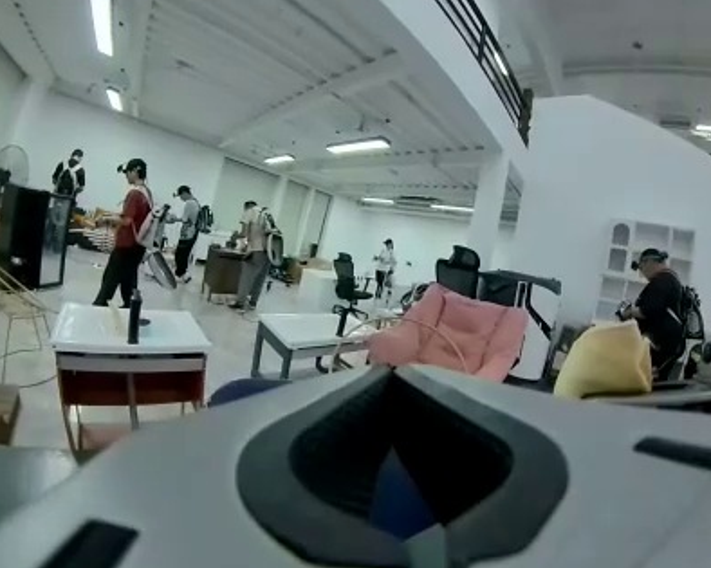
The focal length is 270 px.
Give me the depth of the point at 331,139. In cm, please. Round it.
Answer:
~414 centimetres.
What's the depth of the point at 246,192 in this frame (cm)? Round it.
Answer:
~542 centimetres.
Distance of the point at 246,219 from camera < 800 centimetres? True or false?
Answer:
True.
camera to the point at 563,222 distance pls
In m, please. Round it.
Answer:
~2.69 metres.
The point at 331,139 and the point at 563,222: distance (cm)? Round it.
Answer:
~377 centimetres.
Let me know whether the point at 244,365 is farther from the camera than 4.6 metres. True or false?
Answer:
False.
